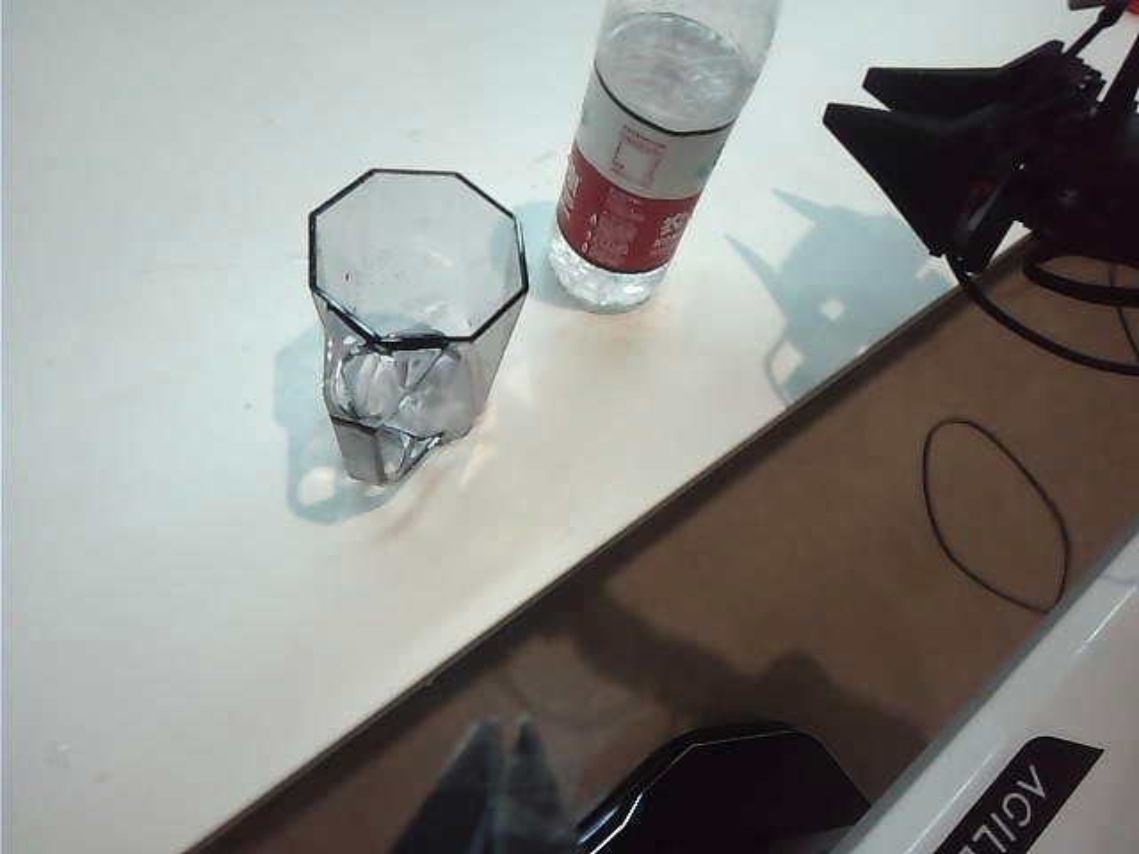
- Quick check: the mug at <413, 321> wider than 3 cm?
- yes
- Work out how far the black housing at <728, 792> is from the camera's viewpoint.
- 81.1 cm
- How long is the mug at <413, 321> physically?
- 11.5 cm
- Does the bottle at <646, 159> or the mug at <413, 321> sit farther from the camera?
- the mug
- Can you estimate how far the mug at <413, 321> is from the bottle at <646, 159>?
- 14.2 cm
